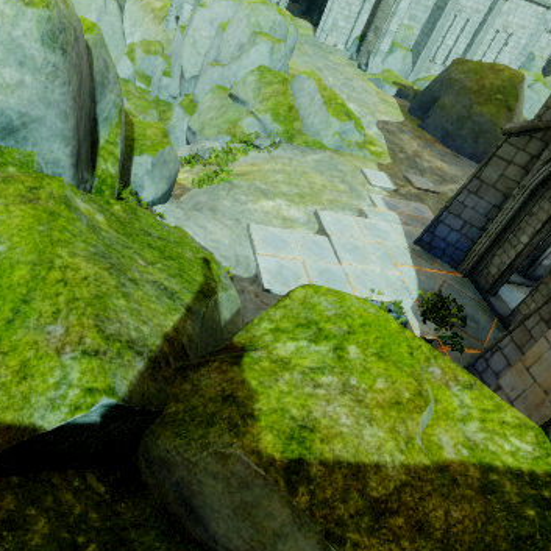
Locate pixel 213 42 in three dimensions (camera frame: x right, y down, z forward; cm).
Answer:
(-309, -1118, 2390)

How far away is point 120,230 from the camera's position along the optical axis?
13.6 feet

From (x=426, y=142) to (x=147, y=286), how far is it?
21.7 metres

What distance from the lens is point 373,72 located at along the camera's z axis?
29.1 meters

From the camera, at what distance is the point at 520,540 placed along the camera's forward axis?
10.2ft

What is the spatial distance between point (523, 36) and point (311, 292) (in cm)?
3814

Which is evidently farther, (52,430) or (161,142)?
(161,142)

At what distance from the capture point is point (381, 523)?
2883 millimetres

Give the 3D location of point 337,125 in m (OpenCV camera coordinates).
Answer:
(2.20, -5.47, 18.60)

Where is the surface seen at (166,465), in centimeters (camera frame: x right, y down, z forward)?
(-69, 119, 305)

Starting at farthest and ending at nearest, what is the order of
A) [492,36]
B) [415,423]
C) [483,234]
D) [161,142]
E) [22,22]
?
[492,36] → [483,234] → [161,142] → [22,22] → [415,423]

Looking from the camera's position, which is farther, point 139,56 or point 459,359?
point 139,56

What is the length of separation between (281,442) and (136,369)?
40.4 inches

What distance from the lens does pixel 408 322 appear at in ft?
37.6

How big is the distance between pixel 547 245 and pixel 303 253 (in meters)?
6.81

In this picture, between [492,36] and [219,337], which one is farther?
[492,36]

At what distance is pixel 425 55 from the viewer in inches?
1331

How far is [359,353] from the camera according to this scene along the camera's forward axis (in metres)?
3.74

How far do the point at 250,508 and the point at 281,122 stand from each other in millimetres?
17920

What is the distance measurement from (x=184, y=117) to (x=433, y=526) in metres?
23.4

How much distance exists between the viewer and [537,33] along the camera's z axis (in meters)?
34.8

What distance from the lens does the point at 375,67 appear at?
1148 inches

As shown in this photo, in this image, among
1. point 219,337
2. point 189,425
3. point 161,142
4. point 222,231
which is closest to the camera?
point 189,425
